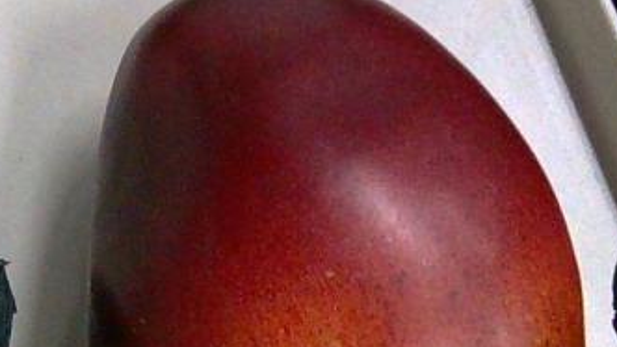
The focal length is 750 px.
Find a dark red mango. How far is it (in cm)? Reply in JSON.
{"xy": [339, 320], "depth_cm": 7.6}
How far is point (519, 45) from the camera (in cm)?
14.2
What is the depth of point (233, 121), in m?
0.084
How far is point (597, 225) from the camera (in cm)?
12.9
